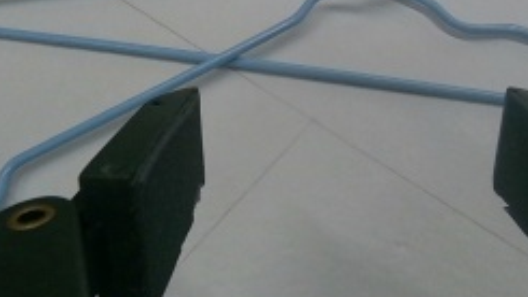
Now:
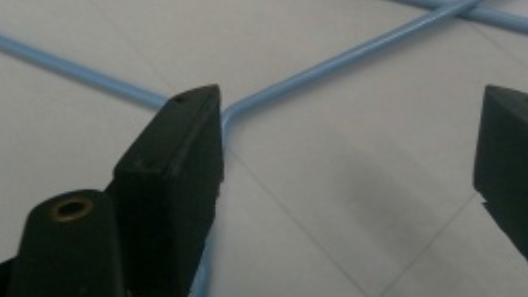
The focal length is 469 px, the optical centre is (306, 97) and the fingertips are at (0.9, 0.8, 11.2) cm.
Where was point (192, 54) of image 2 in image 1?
out of view
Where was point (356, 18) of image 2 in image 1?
[138, 78]
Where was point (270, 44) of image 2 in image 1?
[62, 105]
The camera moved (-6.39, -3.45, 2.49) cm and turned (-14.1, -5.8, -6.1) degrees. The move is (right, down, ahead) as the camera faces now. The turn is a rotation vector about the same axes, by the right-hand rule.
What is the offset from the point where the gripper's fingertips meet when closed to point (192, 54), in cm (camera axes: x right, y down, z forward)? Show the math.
Same point in image 1: out of view, so can't triangulate
Depth by eye: about 16.9 cm
Right of the camera = (x - centre x) * depth / focal length = (192 - 306) * 16.9 / 469 = -4.1 cm
Down from the camera = (y - centre y) * depth / focal length = (54 - 97) * 16.9 / 469 = -1.5 cm
From the fingertips = (right, down, depth) - fingertips = (-4.1, -1.5, 16.9) - (0.9, 0.8, 11.2) = (-5.0, -2.3, 5.7) cm
Between the fingers? no
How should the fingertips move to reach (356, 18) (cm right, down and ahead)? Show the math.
Same point in image 1: (138, 78)
Lens distortion: small
With the camera's turn undone = (138, 78) rotated by (14.1, 5.8, 6.1) degrees = (193, -55)
Shift in x = 193 - 356 = -163 px
Pixels from centre = 193 - 306 = -113 px
Depth = (focal length * move right - pixels from centre * move ahead) / shift = (469 * (-6.39) - (-113) * 2.49) / (-163) = (-2996.91 - (-281.37)) / (-163) = -2715.54 / (-163) = 16.7 cm
Right of the camera = (x - centre x) * depth / focal length = (356 - 306) * 16.7 / 469 = 1.8 cm
Down from the camera = (y - centre y) * depth / focal length = (18 - 97) * 16.7 / 469 = -2.8 cm
From the fingertips = (right, down, depth) - fingertips = (1.8, -2.8, 16.7) - (0.9, 0.8, 11.2) = (0.9, -3.6, 5.5) cm
Between the fingers? no
